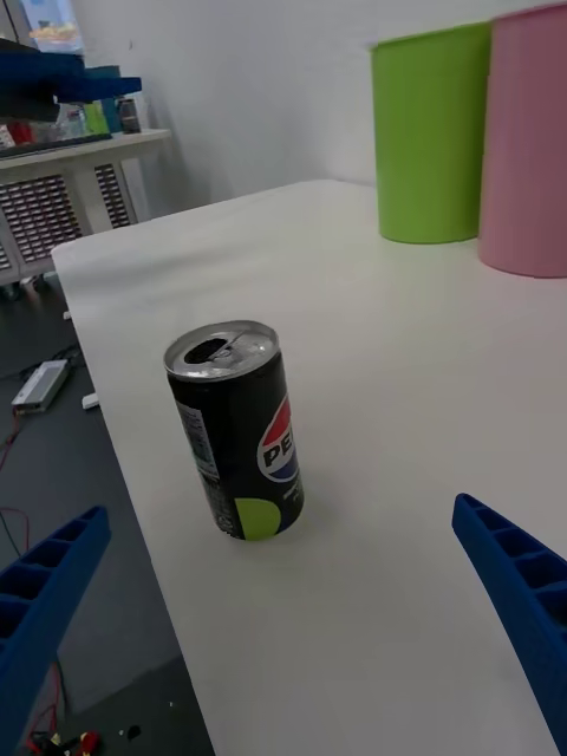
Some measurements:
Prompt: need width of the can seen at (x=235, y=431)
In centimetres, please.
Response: The can seen at (x=235, y=431) is roughly 4.8 cm across.

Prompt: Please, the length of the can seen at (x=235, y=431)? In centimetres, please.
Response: The true length of the can seen at (x=235, y=431), not its pixel size, is 11.3 cm.

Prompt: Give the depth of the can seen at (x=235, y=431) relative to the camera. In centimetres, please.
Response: Looking through the camera, the can seen at (x=235, y=431) is about 20.1 cm away.

